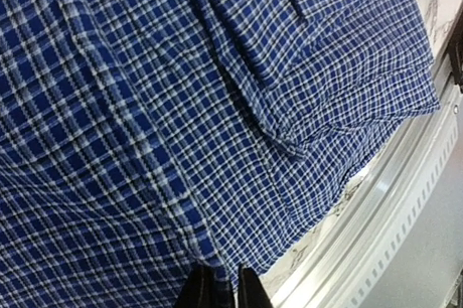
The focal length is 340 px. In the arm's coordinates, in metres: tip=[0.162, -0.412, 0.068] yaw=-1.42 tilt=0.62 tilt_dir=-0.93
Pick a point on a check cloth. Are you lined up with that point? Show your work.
Check cloth: pixel (155, 56)
Spot straight below the gripper: (158, 218)
Offset right in the picture ≈ 0.004 m
Offset up in the picture ≈ 0.066 m
Picture right, in the arm's axes = (cos(yaw), sin(yaw)) = (cos(-1.42), sin(-1.42)) = (0.150, -0.989)
Picture up, in the arm's axes = (-sin(yaw), cos(yaw)) = (0.989, 0.150)
Move = offset right × picture right + offset up × picture up = 0.004 × (0.150, -0.989) + 0.066 × (0.989, 0.150) = (0.066, 0.006) m
New position = tip + move = (0.162, -0.412) + (0.066, 0.006) = (0.228, -0.406) m
Distance to move = √(0.066² + 0.006²) = 0.066 m
Lined up (within 0.02 m)? 0.066 ≥ 0.02, so no
